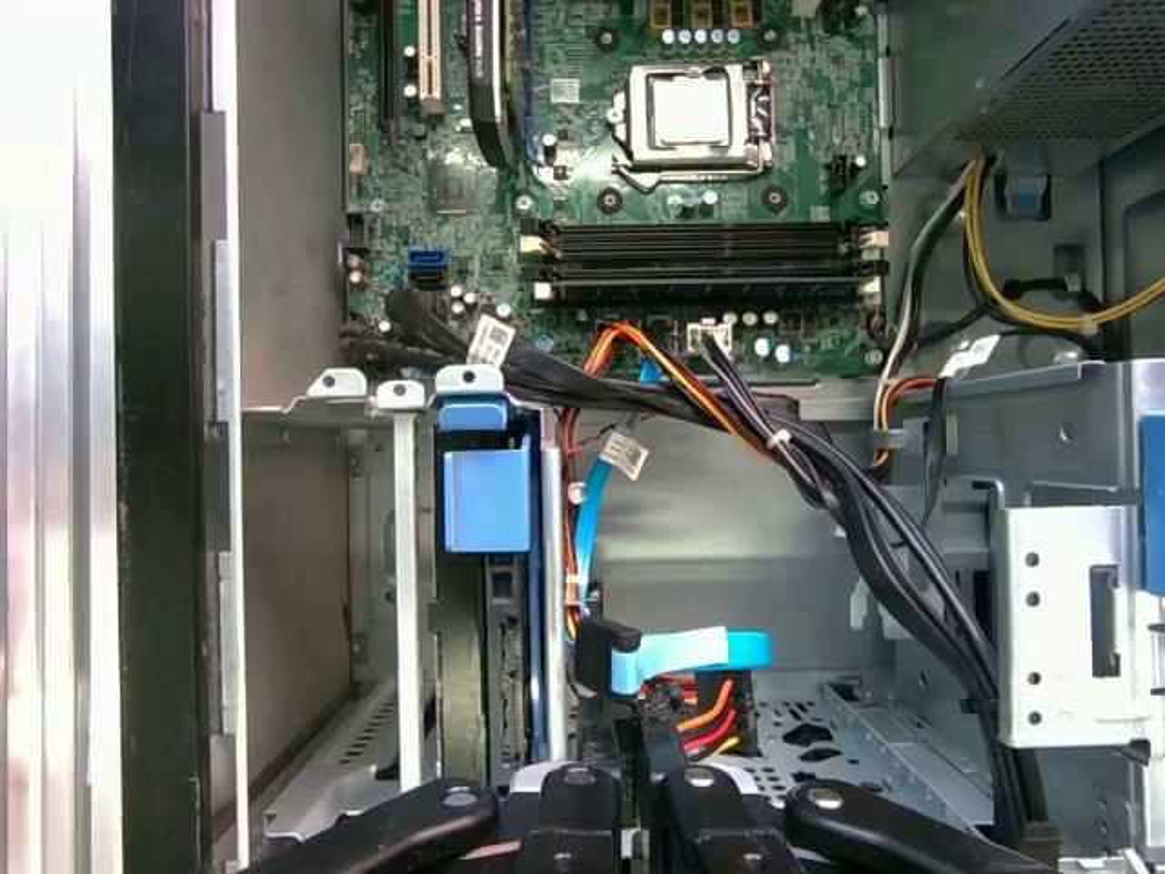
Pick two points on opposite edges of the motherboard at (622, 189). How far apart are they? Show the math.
Actual size ≈ 24.4 cm
Endpoints: (348, 189), (881, 189)
Size in pixels = 881 - 348 = 533 px
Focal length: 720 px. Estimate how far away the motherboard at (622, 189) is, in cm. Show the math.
Depth = focal length × actual size / size in pixels = 720 × 24.4 / 533 = 33.0 cm
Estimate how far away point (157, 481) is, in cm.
16.9
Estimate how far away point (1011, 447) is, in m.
0.234
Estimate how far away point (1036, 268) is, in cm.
33.7
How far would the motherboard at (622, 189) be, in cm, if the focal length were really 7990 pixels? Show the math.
Depth = focal length × actual size / size in pixels = 7990 × 24.4 / 533 = 365.8 cm
